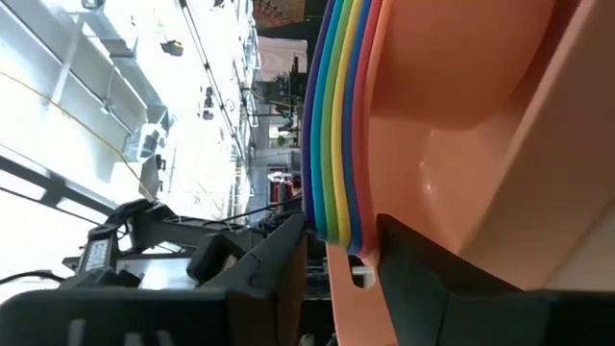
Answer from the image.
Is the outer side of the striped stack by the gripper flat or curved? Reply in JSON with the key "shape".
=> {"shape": "curved"}
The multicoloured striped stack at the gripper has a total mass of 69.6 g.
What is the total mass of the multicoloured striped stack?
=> The multicoloured striped stack has a total mass of 69.6 g.
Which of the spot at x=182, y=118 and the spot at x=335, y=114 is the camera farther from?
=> spot at x=182, y=118
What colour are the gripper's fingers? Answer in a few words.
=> Black or dark grey
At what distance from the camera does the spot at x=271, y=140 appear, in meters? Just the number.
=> 4.57
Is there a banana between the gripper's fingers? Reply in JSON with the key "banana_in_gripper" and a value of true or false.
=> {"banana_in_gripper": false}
